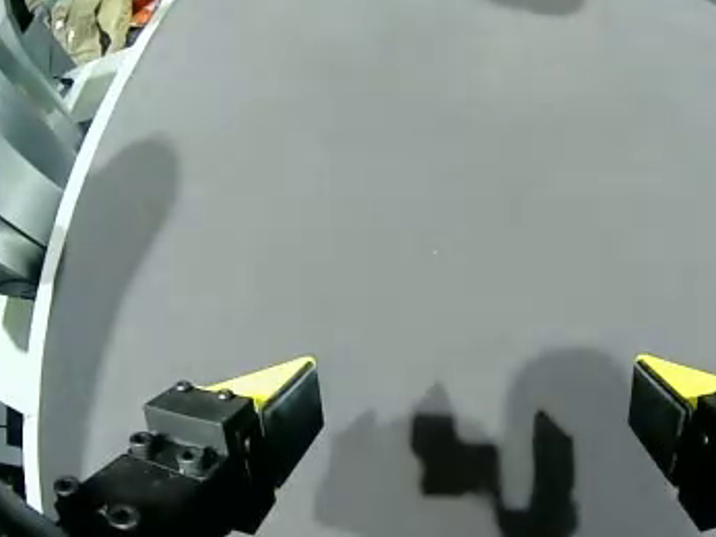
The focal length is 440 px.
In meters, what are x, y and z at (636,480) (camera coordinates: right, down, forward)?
(0.137, 0.121, 0.180)

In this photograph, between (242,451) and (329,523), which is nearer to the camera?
(242,451)

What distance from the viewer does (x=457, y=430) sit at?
21.9cm

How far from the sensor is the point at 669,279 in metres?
0.209

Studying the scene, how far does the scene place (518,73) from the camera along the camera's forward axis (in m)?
0.288

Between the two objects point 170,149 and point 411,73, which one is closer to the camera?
point 411,73

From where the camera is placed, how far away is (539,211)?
0.811 ft

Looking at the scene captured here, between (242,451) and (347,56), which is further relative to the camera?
(347,56)

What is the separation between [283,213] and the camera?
0.296 metres

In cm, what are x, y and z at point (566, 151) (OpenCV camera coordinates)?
(13.5, -7.6, 25.6)

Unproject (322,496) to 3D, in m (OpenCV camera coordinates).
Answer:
(-0.027, 0.129, 0.226)

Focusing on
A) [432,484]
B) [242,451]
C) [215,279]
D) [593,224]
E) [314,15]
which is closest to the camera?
[242,451]

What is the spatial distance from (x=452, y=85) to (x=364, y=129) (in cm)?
7.4

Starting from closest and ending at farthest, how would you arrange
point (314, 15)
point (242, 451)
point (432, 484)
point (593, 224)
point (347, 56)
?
point (242, 451), point (432, 484), point (593, 224), point (347, 56), point (314, 15)

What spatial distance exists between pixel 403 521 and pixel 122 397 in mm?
212

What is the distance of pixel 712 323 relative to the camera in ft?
0.629

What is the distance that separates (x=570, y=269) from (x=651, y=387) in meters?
0.157

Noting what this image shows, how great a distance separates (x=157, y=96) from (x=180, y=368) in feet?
0.894

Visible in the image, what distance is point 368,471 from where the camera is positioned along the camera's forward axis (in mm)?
224

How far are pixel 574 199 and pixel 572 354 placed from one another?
0.098 metres

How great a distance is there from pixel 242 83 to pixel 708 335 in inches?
15.92

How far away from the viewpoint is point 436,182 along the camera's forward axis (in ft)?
0.894

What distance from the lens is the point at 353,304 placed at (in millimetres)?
259
